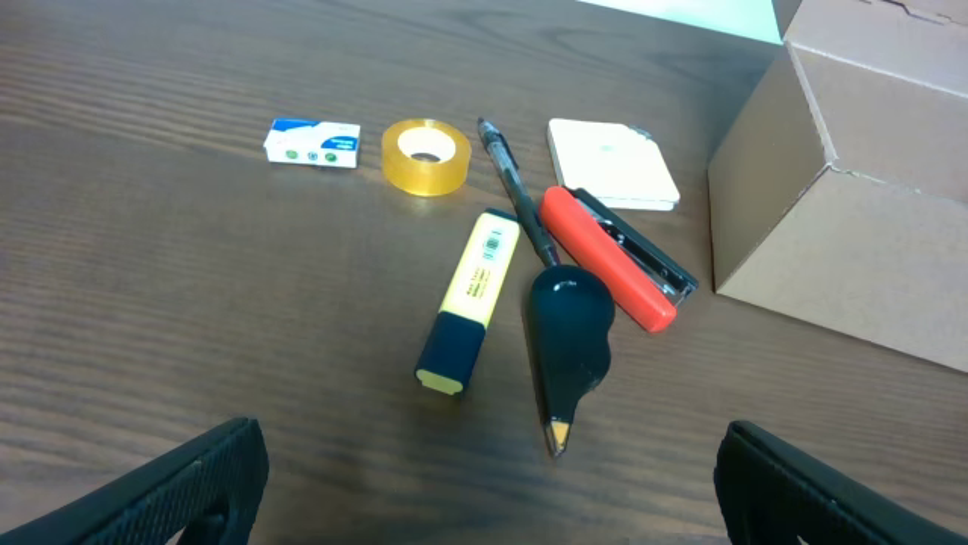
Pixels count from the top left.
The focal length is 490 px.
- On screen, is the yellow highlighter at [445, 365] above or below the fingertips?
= above
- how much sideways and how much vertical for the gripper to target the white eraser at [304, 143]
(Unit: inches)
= 4.3 left / 0.5 up
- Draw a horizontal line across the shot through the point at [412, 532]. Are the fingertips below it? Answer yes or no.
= no
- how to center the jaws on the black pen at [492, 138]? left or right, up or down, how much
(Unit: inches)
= 0.1 right / 0.3 up
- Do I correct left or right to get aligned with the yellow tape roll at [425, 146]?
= left
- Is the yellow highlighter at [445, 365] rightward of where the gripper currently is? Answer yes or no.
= no
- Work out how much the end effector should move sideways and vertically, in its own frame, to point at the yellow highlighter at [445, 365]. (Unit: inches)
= 0.7 left / 2.3 down
